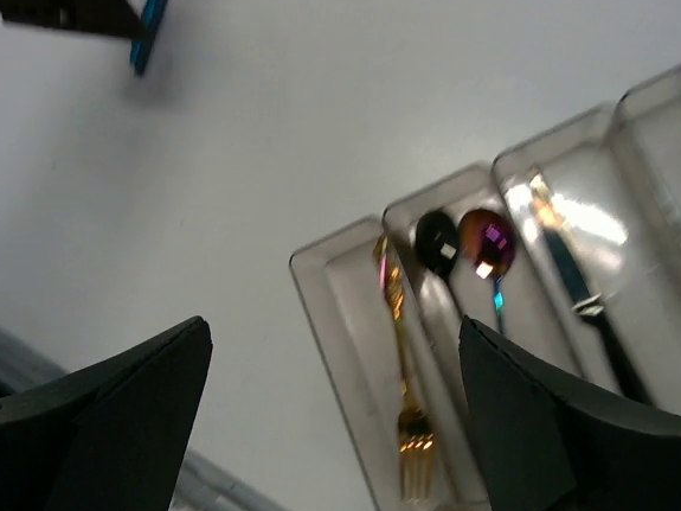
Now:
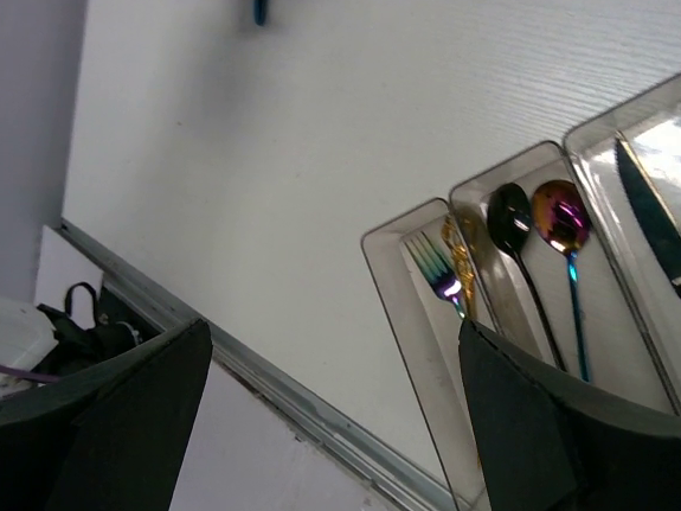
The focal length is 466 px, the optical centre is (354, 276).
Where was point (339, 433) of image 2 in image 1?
[222, 496]
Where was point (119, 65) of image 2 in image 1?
out of view
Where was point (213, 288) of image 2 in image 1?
[85, 344]
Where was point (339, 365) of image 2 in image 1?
[223, 421]
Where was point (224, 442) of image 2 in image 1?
out of view
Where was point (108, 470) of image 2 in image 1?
on the gripper
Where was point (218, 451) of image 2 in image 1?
out of view
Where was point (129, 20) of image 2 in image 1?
[0, 58]
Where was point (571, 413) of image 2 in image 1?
on the gripper
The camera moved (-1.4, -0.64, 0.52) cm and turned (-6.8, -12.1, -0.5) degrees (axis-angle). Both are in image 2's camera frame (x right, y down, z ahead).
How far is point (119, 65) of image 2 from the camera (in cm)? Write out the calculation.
Same point in image 1: out of view, so can't triangulate
Depth ≈ 62.2 cm
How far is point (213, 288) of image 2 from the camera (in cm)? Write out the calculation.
Same point in image 1: (85, 344)
Lens distortion: small
With the camera's turn undone = (85, 344) rotated by (6.8, 12.1, 0.5) degrees = (205, 283)
Parallax in x = 205 − 213 = -8 px, too small to triangulate
Depth ≈ 55.2 cm
